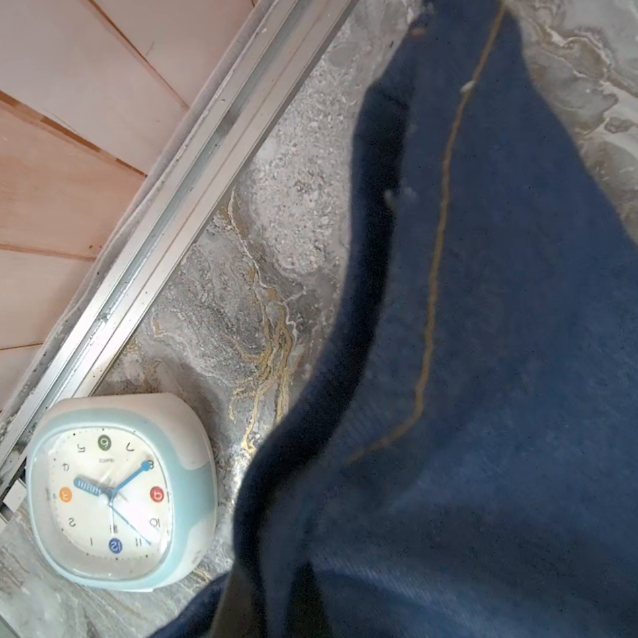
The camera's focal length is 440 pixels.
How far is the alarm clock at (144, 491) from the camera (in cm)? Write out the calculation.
Actual span ~ 10.2 cm
Edges: (29, 498), (216, 488)
Span in pixels = sqrt((216 - 29)**2 + (498 - 488)**2) = 187 px
Distance = focal length * actual span / span in pixels = 440 * 10.2 / 187 = 24.0 cm
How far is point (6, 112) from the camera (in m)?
0.19
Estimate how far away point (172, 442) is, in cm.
21.7
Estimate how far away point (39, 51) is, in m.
0.18
